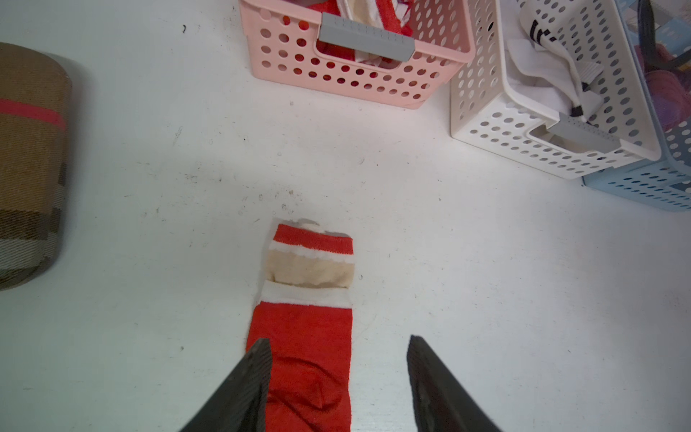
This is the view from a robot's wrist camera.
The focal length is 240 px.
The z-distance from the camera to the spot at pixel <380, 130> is 27.3cm.
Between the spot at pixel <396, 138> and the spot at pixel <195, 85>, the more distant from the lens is the spot at pixel <396, 138>.
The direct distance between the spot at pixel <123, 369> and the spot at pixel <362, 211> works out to 21.0cm.
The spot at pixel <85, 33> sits 21.6cm from the camera.
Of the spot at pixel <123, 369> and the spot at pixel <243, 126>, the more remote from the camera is the spot at pixel <243, 126>.
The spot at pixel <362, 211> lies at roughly 24.1cm from the camera.
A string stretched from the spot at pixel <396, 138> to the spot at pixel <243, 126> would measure 16.3cm.
